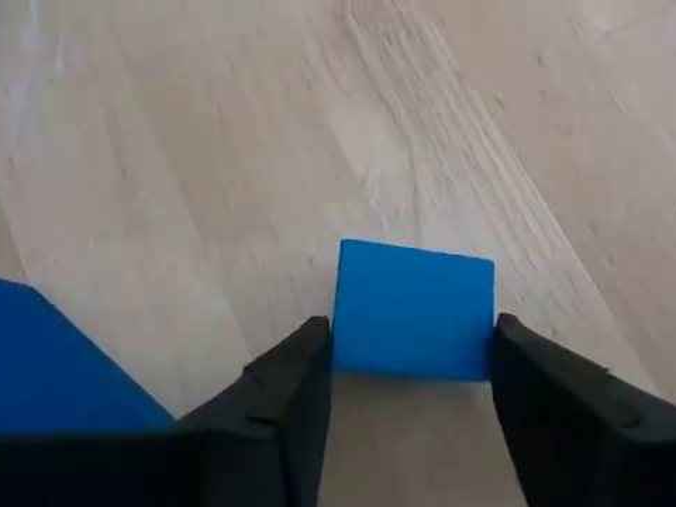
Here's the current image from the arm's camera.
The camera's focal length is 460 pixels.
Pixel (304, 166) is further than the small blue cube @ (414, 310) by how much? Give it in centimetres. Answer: 3.2
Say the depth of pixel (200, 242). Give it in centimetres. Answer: 12.9
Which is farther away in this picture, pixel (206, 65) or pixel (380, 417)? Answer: pixel (206, 65)
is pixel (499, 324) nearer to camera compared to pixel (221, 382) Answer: Yes.
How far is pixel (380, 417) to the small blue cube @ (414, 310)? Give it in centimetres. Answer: 3.4
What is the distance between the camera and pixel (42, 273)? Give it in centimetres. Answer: 12.9
